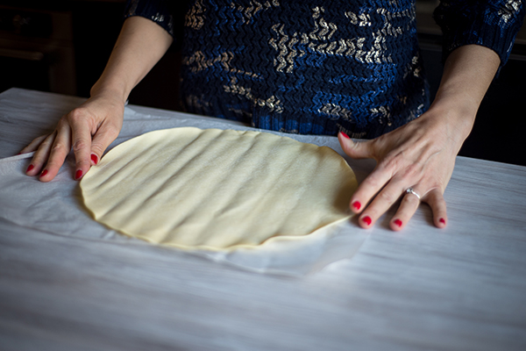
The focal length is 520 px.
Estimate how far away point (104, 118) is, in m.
0.675
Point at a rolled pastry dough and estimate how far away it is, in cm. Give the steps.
Position in the image: (217, 188)
Edge pixels: (81, 188), (354, 188)
Span in pixels = 354 − 81 = 273 px
Actual span ≈ 31.0 cm
Distance from the camera = focal length × actual span / span in pixels = 520 × 31.0 / 273 = 59.0 cm
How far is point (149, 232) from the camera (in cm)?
51.6
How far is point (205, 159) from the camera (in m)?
0.639
